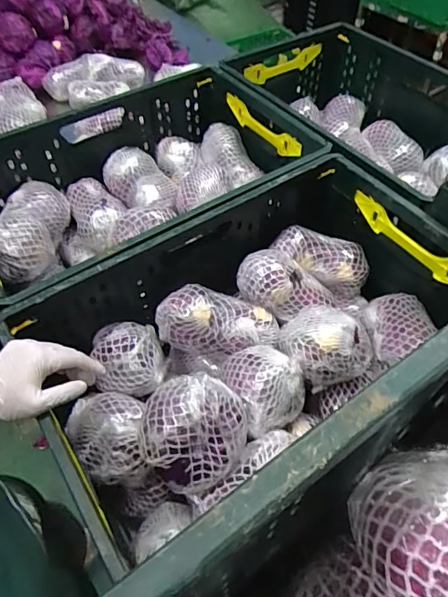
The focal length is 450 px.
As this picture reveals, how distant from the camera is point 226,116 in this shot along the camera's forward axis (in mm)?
1003

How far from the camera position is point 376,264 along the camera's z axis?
2.648 feet

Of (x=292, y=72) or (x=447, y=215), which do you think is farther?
(x=292, y=72)

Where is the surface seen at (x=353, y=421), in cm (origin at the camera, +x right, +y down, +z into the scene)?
(5.0, 4.7, 17.5)

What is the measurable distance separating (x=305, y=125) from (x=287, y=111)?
55 millimetres

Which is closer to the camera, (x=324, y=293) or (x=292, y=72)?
(x=324, y=293)

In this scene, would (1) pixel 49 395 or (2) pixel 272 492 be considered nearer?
(2) pixel 272 492

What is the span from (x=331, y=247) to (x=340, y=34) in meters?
0.725

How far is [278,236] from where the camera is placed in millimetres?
772

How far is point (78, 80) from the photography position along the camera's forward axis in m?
1.290

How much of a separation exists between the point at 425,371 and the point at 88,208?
80.9 cm

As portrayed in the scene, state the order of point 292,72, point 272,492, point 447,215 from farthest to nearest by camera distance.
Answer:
1. point 292,72
2. point 447,215
3. point 272,492

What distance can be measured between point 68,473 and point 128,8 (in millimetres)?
1612

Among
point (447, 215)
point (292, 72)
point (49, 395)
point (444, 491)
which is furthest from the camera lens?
point (292, 72)

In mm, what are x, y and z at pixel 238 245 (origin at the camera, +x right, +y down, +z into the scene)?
(24, -89, 749)

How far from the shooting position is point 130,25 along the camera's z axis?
5.086 ft

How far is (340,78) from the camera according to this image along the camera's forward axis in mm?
1223

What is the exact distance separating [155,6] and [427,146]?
1278mm

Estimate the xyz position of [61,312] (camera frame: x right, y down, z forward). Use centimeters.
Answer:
(-21.9, 1.8, 61.4)

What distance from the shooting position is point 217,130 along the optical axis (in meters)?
0.984

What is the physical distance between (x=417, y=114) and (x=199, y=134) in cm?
53.9

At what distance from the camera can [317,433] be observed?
17.2cm

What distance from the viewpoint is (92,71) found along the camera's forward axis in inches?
52.95
